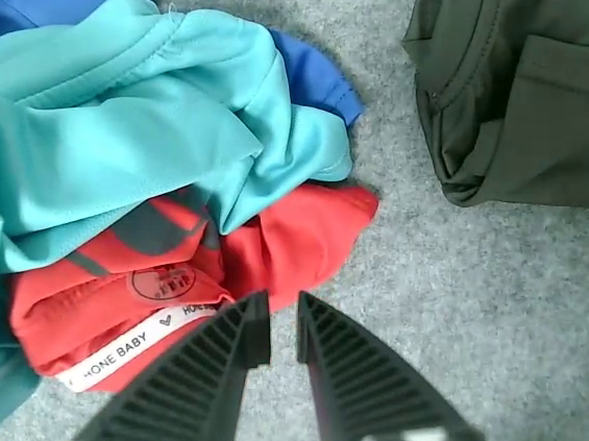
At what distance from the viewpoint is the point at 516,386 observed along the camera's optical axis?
9.87 inches

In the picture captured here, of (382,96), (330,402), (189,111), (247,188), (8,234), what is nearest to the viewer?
(330,402)

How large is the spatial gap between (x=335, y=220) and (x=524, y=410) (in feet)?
0.479

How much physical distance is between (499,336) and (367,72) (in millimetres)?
155

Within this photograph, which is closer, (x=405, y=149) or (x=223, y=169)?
(x=223, y=169)

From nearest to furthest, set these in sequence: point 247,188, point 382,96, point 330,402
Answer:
point 330,402 < point 247,188 < point 382,96

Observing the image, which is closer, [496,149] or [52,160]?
[52,160]

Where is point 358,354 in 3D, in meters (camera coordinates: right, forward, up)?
(0.014, 0.104, -0.030)

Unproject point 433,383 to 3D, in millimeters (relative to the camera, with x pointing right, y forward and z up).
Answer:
(76, 256, -89)

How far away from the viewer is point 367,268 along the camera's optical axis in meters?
0.254

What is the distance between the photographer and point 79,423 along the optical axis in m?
0.288

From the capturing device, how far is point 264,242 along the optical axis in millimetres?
236

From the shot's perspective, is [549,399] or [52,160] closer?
[52,160]

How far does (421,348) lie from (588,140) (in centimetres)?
13.1

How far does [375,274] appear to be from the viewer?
25.4cm

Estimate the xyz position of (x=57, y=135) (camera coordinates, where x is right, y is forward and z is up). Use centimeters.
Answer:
(-8.4, 16.9, 3.0)

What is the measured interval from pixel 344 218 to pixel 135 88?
0.367 feet

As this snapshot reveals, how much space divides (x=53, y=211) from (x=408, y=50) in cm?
17.7

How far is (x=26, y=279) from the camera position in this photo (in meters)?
0.160

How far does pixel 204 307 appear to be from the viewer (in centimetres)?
20.7

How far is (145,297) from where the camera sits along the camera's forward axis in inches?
7.34

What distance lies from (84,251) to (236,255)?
0.257 feet

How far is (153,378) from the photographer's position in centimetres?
9.5
